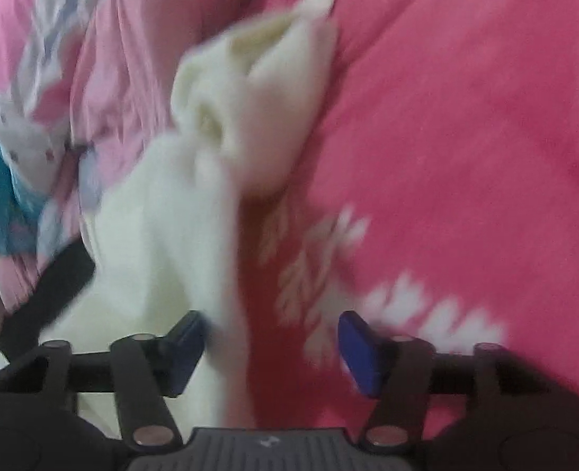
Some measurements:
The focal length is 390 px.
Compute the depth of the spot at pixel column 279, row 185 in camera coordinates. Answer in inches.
10
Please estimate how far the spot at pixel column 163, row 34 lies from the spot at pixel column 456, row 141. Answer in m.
0.41
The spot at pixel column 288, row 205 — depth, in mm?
242
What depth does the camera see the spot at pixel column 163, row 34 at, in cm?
43
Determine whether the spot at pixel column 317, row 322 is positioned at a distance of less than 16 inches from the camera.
Yes.
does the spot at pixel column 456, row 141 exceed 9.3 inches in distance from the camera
No.
